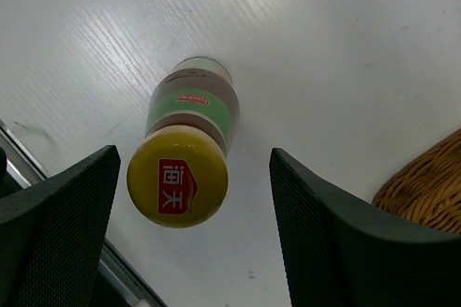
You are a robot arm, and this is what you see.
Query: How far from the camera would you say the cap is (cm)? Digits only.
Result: 11.9
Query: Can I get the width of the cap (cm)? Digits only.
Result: 3.3
